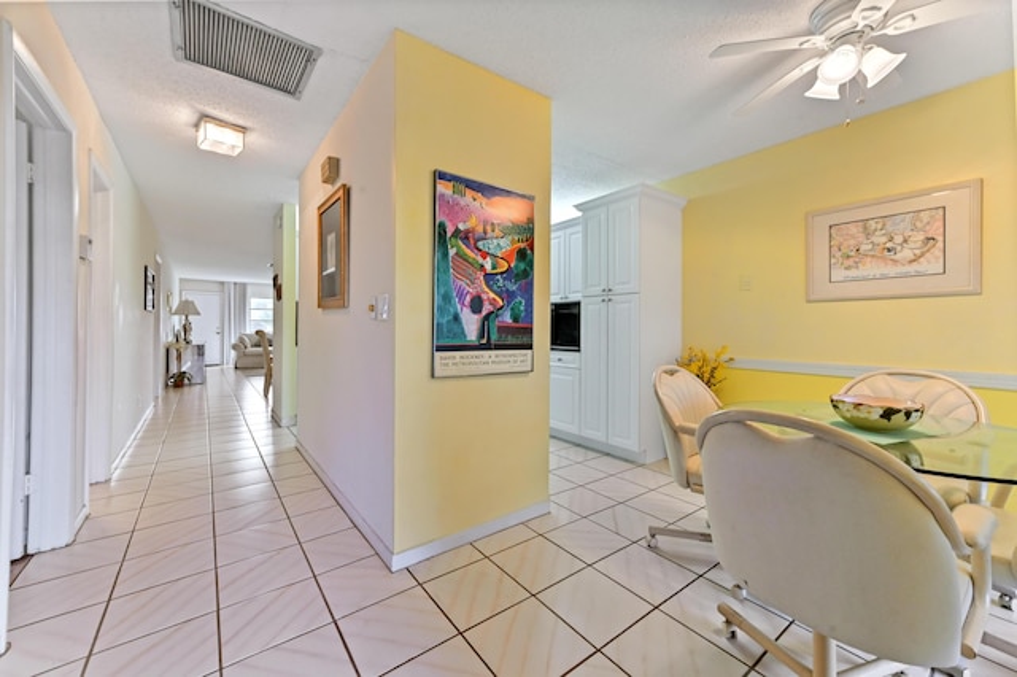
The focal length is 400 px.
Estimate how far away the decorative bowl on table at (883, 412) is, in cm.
144.9
